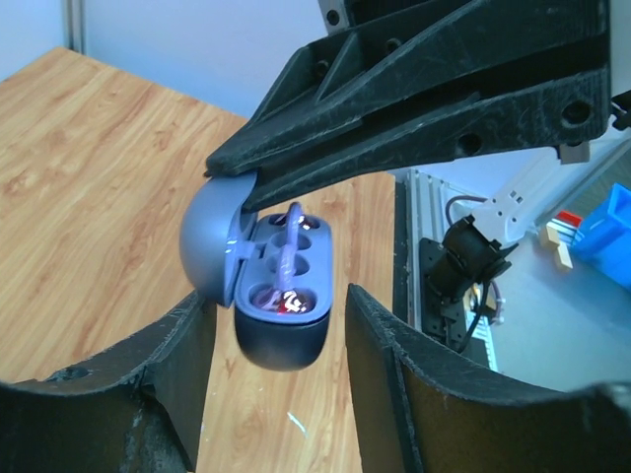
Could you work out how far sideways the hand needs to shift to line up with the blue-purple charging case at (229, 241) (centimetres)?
1.3 cm left
